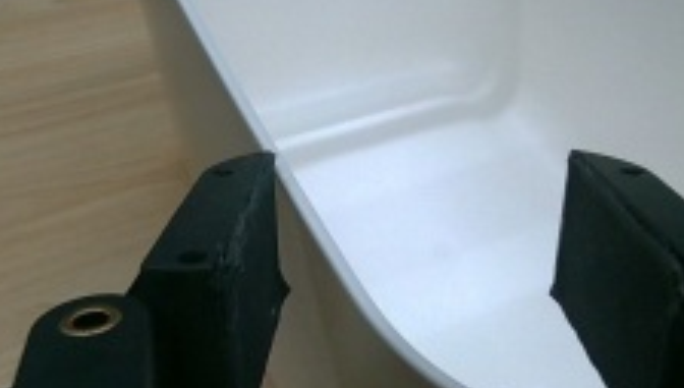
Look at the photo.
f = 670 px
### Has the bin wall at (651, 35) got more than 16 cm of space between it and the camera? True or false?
True.

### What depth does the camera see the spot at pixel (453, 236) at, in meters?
It's about 0.282 m away.

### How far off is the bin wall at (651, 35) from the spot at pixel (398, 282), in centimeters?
My estimate is 14.4 cm.

